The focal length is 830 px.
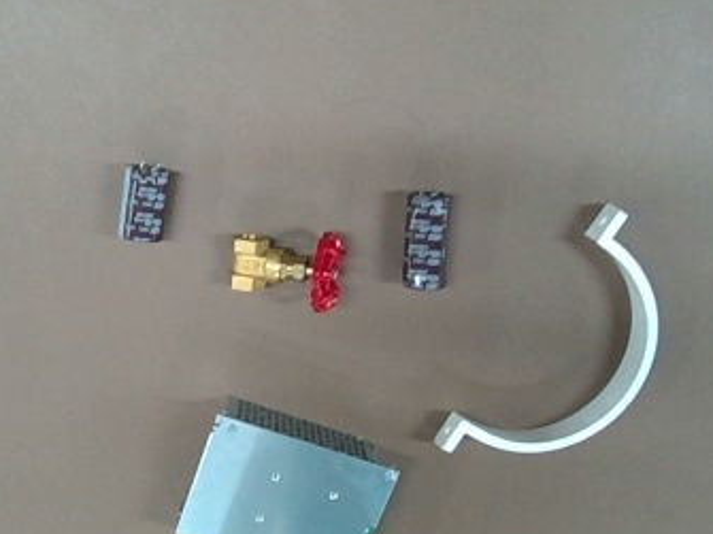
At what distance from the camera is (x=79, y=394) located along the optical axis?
1.847 feet

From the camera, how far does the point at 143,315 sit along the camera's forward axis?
556mm

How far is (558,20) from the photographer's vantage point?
543 millimetres

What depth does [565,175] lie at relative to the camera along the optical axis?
566 millimetres

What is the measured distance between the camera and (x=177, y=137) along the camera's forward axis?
0.533 metres

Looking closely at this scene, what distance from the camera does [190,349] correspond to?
56.5 cm

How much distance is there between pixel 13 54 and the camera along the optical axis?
0.510m

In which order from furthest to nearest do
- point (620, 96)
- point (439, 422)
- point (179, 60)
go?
1. point (439, 422)
2. point (620, 96)
3. point (179, 60)

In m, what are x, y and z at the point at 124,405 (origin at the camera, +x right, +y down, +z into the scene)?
(-0.164, 0.098, 0.568)

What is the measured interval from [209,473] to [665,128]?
37.9cm

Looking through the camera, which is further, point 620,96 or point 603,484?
point 603,484

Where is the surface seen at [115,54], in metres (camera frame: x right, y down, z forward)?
(-0.154, -0.136, 0.517)

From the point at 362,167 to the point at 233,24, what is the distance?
0.405 ft

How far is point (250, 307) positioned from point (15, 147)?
0.188m

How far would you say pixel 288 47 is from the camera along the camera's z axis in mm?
529

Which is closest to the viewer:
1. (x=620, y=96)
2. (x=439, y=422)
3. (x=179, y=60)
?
(x=179, y=60)

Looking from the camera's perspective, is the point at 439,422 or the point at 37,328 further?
the point at 439,422

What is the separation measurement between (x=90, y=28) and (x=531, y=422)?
0.403 m

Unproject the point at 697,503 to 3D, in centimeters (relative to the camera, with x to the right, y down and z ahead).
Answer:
(25.0, 17.5, 63.0)

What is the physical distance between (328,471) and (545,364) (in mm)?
171

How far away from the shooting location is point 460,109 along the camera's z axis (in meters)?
0.549

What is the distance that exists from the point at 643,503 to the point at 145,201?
42.2cm
